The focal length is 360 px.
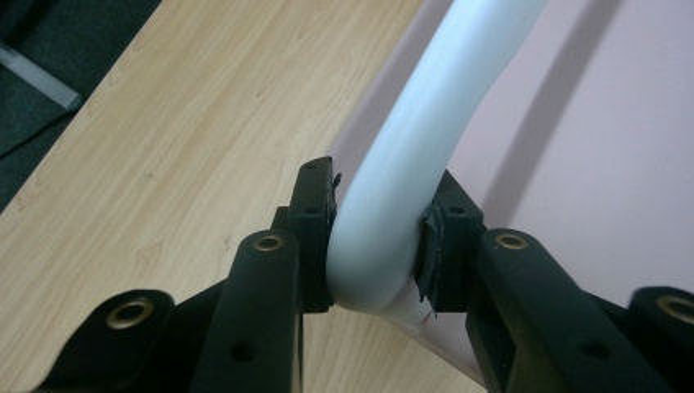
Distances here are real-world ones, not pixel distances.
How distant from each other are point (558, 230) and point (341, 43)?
278mm

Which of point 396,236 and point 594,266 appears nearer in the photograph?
point 396,236

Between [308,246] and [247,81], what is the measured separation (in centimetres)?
32.8

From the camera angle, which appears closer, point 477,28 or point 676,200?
point 477,28

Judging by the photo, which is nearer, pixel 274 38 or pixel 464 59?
pixel 464 59

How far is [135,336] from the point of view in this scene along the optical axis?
5.6 centimetres

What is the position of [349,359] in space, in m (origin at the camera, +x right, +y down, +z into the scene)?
(0.003, 0.134, 0.288)

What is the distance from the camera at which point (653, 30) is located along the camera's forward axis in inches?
7.80

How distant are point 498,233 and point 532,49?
18.5cm

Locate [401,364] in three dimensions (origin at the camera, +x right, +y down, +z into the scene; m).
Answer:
(0.045, 0.134, 0.282)

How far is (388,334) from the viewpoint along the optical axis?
0.947 ft

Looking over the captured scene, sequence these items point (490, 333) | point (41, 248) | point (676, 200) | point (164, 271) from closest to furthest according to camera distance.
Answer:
1. point (490, 333)
2. point (676, 200)
3. point (164, 271)
4. point (41, 248)

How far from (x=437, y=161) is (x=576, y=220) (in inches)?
5.80

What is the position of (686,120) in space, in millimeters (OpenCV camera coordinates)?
(185, -41, 191)

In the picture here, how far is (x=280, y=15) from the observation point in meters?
0.39

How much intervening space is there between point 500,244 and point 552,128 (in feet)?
0.53

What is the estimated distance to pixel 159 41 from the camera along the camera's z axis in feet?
1.33

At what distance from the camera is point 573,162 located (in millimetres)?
199

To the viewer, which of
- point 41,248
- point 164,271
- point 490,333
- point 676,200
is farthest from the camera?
point 41,248

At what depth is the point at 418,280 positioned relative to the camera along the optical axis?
9.7 centimetres

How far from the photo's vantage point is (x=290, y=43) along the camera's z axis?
37.7 centimetres

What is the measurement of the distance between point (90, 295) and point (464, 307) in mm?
375

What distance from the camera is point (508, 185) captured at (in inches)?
7.88
